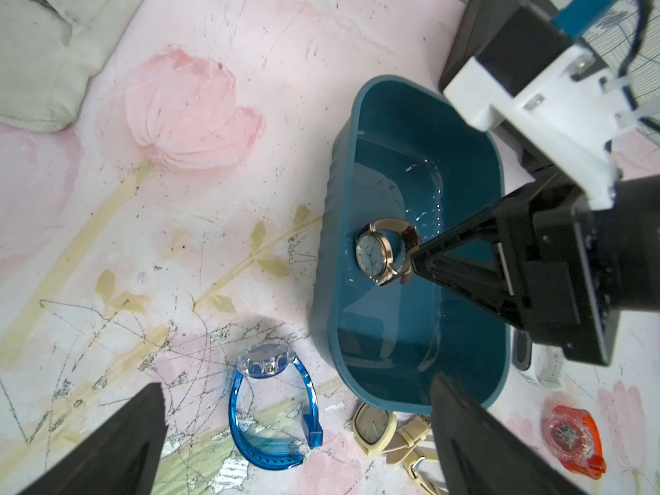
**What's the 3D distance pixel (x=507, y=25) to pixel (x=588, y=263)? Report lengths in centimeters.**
10.5 centimeters

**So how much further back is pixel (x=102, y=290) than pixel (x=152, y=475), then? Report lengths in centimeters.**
9.3 centimeters

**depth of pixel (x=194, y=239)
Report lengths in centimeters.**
20.8 centimeters

